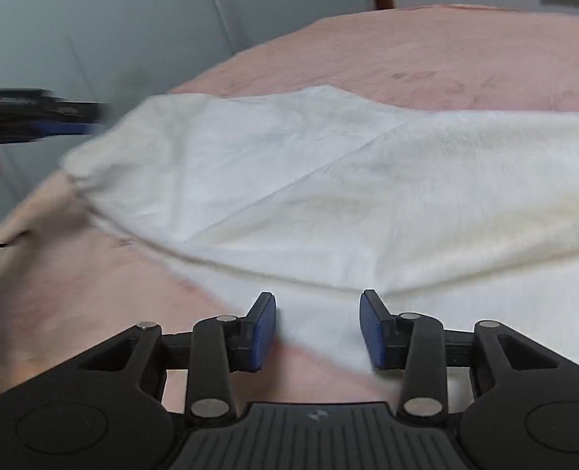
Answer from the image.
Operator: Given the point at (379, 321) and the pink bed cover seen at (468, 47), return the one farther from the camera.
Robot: pink bed cover seen at (468, 47)
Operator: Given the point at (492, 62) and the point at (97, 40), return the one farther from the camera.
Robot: point at (97, 40)
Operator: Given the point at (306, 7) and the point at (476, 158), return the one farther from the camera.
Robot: point at (306, 7)
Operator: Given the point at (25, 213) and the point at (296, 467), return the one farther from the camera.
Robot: point at (25, 213)
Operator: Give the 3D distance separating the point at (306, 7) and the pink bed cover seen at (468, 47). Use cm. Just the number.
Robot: 104.3
